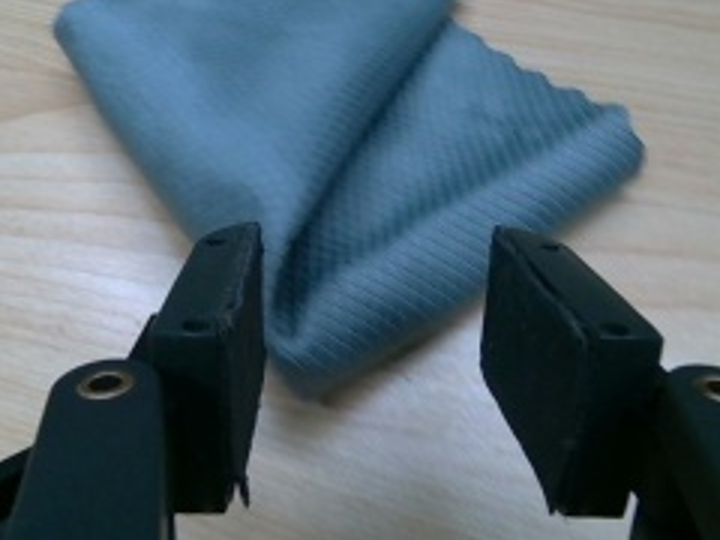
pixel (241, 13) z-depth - 18.7 cm
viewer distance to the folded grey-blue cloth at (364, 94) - 16.1 cm
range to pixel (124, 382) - 6.8 cm
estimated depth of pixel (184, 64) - 16.1 cm
